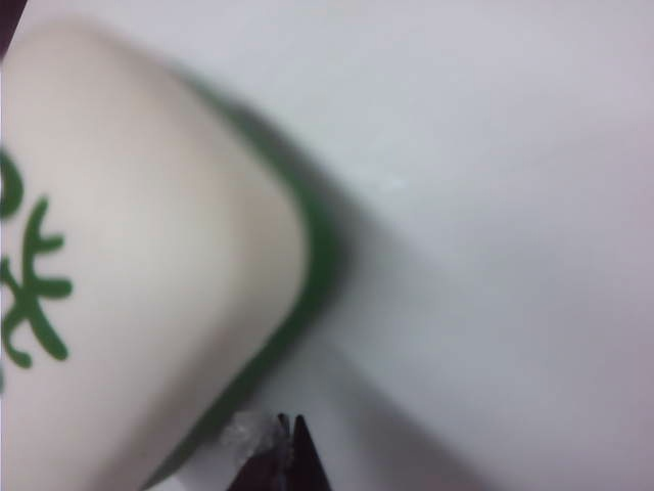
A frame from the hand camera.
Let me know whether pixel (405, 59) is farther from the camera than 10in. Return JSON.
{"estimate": false}
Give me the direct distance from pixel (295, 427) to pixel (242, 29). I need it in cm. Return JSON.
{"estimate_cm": 12.0}
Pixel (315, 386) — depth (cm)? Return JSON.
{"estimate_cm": 13.2}
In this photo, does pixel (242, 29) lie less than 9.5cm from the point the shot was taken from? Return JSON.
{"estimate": false}
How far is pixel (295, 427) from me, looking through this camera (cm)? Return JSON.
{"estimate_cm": 9.1}
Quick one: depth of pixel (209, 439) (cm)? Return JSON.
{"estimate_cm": 14.9}
